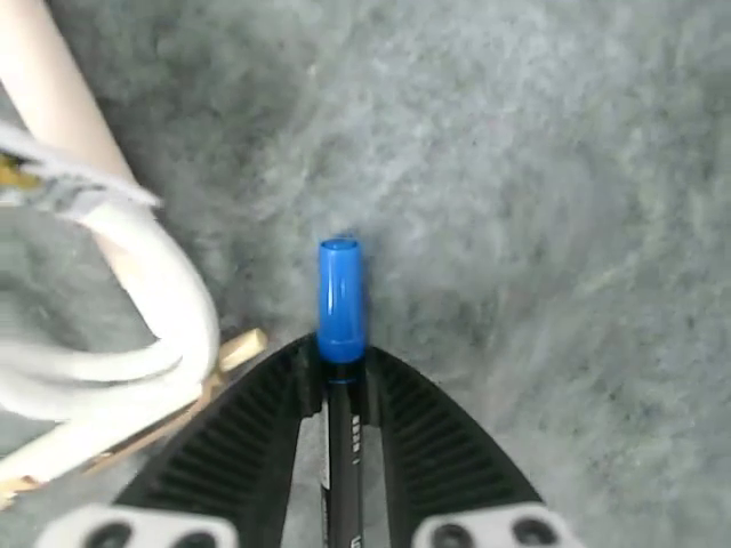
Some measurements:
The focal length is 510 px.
1. camera to the spot at 88,347 distance pls
[cm]
12.2
2. Any idea how far the blue-capped pen at 340,291 is from the spot at 299,419? [cm]
3.0
3. Camera distance of the blue-capped pen at 340,291? [cm]
11.1
4. what is distance of the spot at 170,87 to the camera
[cm]
10.0
5. What distance separates the spot at 705,309 from the spot at 170,87? [cm]
12.5
6. What depth would a depth sensor at the camera report for the spot at 174,136? [cm]
10.3
7. Depth to the spot at 705,309, please. [cm]
11.9
